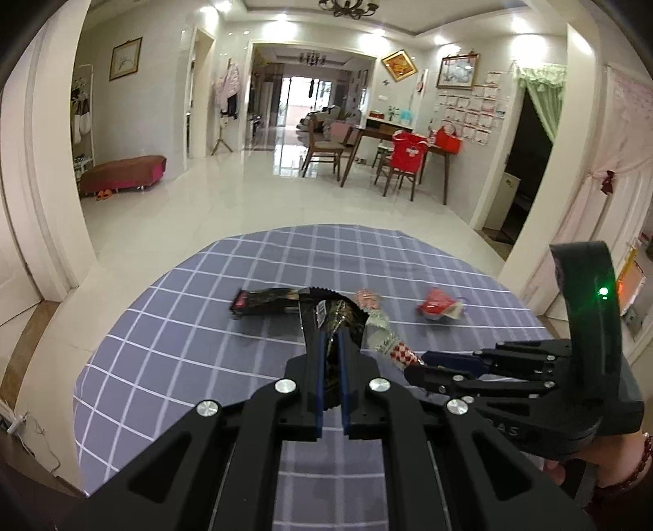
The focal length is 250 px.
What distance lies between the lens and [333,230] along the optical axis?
0.39 metres

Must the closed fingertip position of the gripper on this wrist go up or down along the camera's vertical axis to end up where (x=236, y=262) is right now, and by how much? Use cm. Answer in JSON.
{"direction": "up", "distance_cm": 4.7}

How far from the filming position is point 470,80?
2061 millimetres

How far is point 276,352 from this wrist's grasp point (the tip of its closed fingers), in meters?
0.09

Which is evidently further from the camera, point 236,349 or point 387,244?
point 387,244

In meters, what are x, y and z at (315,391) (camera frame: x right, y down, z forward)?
(-0.004, 0.039, 0.077)

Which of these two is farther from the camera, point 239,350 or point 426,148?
point 426,148

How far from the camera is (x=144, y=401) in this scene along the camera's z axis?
0.444 ft

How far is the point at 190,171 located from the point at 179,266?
10.529ft

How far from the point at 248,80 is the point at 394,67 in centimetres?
244.8

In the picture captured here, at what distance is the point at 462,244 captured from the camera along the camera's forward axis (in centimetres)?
209.0

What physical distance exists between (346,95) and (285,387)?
548.8cm

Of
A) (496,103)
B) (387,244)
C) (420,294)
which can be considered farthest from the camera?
(496,103)

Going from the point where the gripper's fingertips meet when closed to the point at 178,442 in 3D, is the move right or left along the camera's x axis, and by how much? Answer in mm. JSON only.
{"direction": "left", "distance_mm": 41}

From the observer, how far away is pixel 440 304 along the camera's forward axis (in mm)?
258

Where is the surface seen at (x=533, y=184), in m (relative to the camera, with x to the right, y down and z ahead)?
(2.373, -1.015, 2.042)

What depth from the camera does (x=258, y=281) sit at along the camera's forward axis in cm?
26.8

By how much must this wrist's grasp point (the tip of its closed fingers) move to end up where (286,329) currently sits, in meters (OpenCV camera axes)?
(-0.038, 0.017, 0.093)

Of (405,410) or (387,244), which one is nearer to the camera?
(405,410)

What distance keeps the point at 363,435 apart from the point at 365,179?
3.43m

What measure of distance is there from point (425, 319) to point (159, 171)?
2.98 metres

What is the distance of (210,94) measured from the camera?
2728mm

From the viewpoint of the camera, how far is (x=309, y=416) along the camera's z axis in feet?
0.23

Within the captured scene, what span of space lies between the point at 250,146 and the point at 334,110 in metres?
1.78

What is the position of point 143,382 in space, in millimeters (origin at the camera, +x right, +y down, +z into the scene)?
(-150, 89, 147)

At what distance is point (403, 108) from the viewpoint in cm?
355.9

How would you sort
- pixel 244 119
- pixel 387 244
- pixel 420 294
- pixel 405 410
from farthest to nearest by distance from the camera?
pixel 244 119 → pixel 387 244 → pixel 420 294 → pixel 405 410
